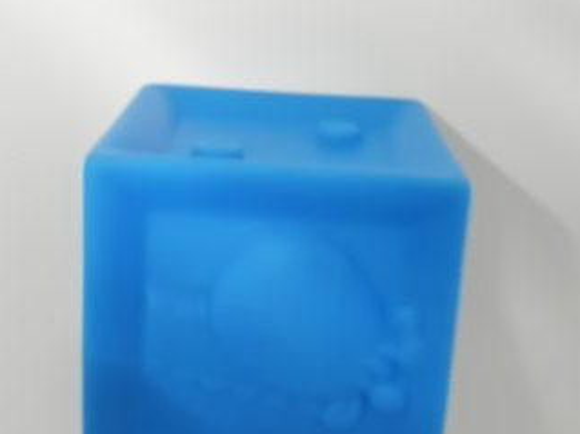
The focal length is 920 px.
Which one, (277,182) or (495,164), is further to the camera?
(495,164)

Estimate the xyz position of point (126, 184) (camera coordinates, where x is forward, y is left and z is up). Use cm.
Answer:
(12.8, 2.3, 0.5)

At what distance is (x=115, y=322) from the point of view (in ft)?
0.443

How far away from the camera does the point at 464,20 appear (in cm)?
17.1

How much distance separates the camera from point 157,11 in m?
0.170

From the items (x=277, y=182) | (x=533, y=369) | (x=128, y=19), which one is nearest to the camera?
(x=277, y=182)

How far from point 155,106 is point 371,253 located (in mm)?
52

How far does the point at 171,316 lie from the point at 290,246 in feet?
0.067

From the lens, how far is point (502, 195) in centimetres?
18.2

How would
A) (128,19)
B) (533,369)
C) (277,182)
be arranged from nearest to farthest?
(277,182) → (128,19) → (533,369)

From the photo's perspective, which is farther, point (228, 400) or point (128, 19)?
point (128, 19)

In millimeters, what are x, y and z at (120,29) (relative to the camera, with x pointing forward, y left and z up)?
(171, 32, 35)

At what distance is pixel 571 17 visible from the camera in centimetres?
17.1

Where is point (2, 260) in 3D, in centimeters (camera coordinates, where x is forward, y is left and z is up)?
(18.5, 5.8, -0.9)

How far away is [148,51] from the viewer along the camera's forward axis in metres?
0.172

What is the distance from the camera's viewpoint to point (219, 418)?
0.139m

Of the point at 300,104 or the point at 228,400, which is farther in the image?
the point at 300,104

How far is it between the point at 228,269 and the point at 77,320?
0.068m

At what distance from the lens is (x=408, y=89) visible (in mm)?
175

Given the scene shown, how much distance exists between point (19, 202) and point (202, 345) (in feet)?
0.212

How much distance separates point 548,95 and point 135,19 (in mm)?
80

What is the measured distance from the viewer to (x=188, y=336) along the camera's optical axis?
136 mm
